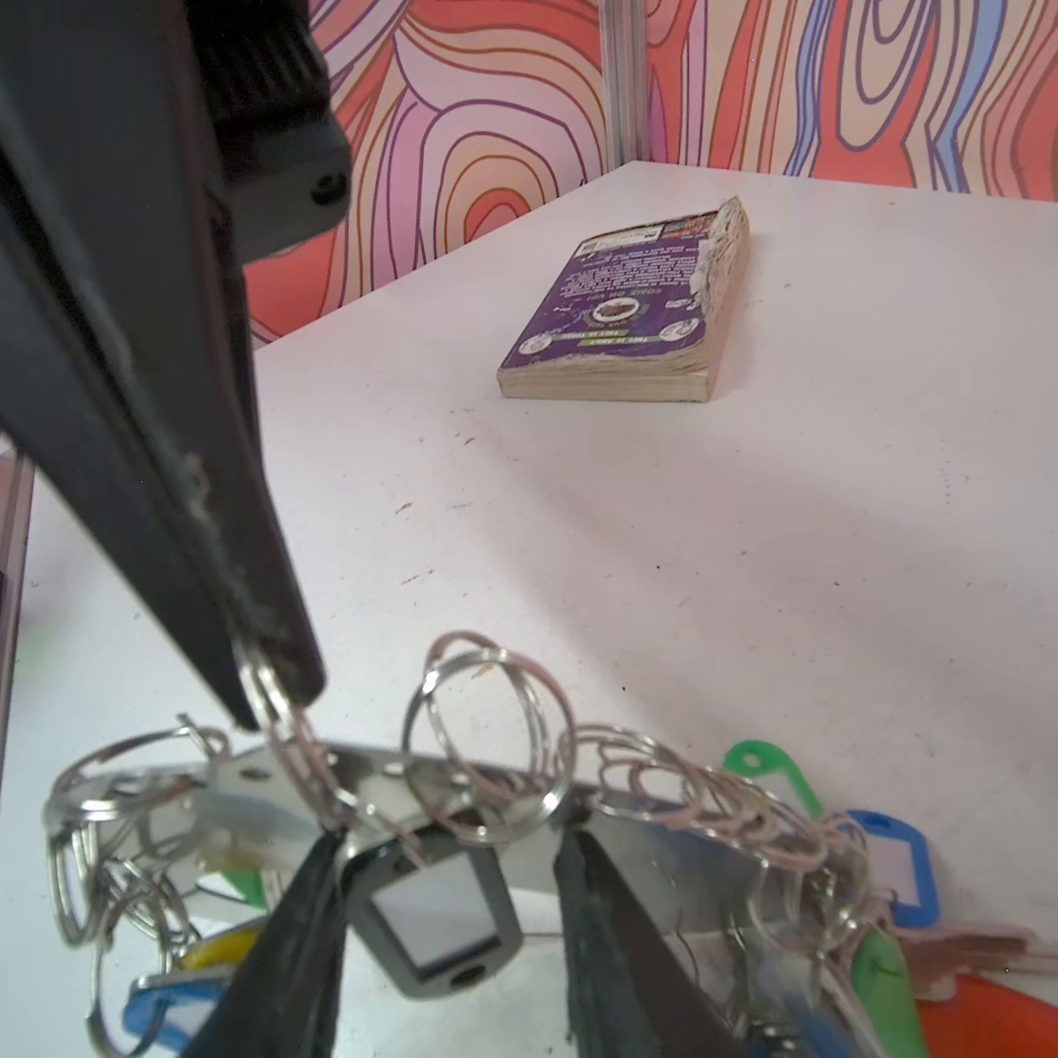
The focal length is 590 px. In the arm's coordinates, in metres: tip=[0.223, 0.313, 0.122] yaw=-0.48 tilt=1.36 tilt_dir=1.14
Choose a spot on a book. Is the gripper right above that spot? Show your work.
Book: pixel (631, 311)
Going straight down, the gripper lands at: (438, 864)
Error right in the picture ≈ 0.112 m
Error up in the picture ≈ 0.337 m
Picture right, in the arm's axes = (cos(yaw), sin(yaw)) = (cos(-0.48), sin(-0.48)) = (0.887, -0.462)
Picture up, in the arm's axes = (-sin(yaw), cos(yaw)) = (0.462, 0.887)
Move = error right × picture right + error up × picture up = 0.112 × (0.887, -0.462) + 0.337 × (0.462, 0.887) = (0.255, 0.247) m
Goal = tip + move = (0.223, 0.313) + (0.255, 0.247) = (0.478, 0.560) m
Distance to move = √(0.255² + 0.247²) = 0.355 m
Lined up (within 0.02 m)? 0.355 ≥ 0.02, so no
